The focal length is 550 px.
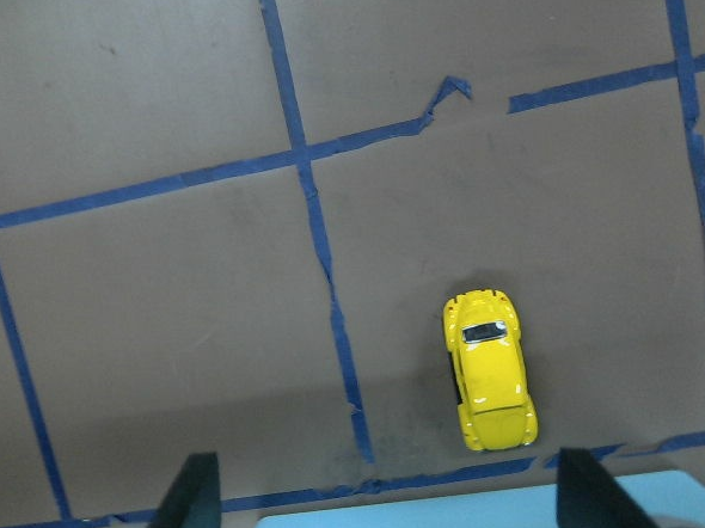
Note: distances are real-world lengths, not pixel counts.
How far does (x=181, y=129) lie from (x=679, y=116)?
1.034 feet

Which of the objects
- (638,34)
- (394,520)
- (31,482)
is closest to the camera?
(638,34)

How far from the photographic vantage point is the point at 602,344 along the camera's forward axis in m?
0.361

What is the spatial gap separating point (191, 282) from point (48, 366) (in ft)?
0.432

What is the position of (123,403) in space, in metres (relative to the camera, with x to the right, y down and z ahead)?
(-0.168, 0.103, 0.406)

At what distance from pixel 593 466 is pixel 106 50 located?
37.6 cm

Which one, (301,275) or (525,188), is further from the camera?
(301,275)

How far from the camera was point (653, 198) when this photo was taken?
1.124 ft

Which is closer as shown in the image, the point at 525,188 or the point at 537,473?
the point at 525,188

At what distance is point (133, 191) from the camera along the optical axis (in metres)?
0.380

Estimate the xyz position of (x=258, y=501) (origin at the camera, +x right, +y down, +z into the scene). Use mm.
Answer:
(-69, 174, 405)

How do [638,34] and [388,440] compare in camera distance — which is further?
[388,440]

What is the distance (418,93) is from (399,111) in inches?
0.63

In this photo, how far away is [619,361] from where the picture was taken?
361 mm

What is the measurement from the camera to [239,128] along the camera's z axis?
36.5cm

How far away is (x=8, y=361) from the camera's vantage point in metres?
0.412

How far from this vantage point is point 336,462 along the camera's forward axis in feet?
1.293

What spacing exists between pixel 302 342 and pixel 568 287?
180 millimetres

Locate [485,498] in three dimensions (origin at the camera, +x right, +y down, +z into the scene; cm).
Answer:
(9.1, 16.0, 37.8)

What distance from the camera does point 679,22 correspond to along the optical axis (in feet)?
1.068

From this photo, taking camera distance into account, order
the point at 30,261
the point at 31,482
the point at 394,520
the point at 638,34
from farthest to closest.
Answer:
1. the point at 31,482
2. the point at 30,261
3. the point at 394,520
4. the point at 638,34

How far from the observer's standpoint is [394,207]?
36.2 centimetres

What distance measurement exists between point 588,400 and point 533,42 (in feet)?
0.765
